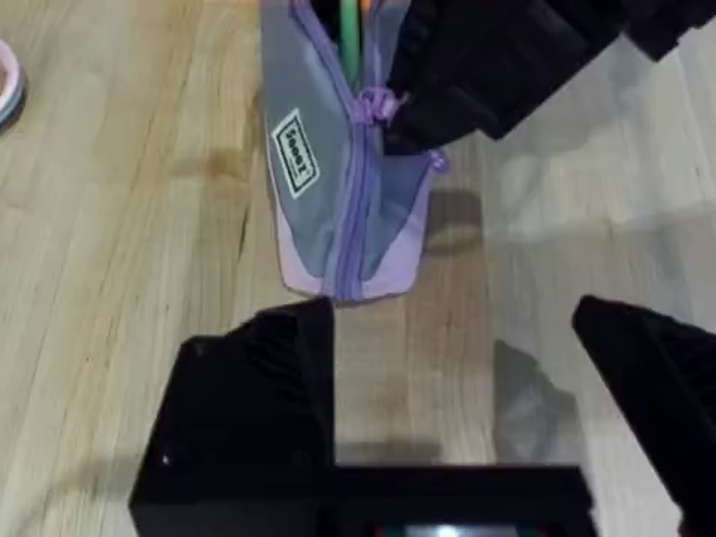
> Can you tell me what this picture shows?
A grey and lilac zippered pouch, partly open, lies on a pale wood-grain surface, with black gripper parts around it and one of them close to the purple zipper pull.
> Give me the depth of pixel column 491, row 155. Give it in cm.
34 centimeters.
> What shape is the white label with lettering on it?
It is a rectangle.
> Which object has the greater depth, pixel column 63, row 431 or pixel column 576, row 258?
Pixel column 576, row 258.
> Is the bag near column 343, row 194 more in the foreground than pixel column 421, row 64?
No.
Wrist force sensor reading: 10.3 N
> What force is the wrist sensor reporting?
10.3 N
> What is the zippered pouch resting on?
The pouch is resting on a light wooden surface.
